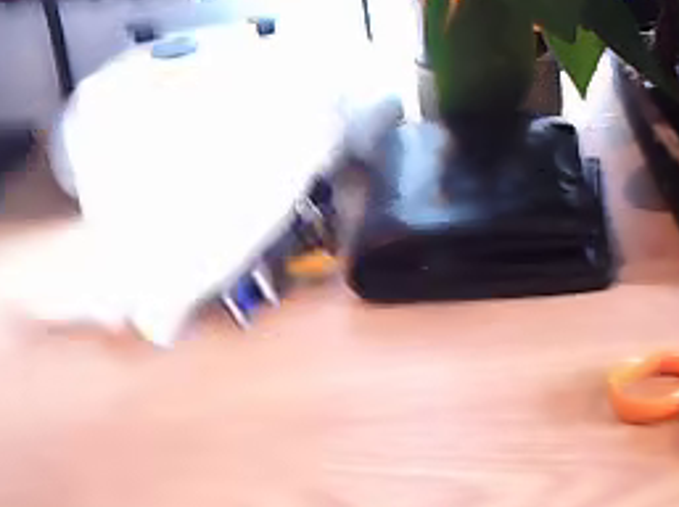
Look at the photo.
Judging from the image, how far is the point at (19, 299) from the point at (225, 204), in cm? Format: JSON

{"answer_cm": 9.2}

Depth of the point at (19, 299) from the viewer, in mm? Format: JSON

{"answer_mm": 465}

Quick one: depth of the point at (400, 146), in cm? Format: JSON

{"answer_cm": 47.3}

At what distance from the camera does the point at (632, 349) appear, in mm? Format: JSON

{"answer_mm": 371}

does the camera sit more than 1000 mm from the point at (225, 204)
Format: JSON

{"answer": false}

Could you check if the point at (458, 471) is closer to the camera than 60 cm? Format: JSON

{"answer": true}

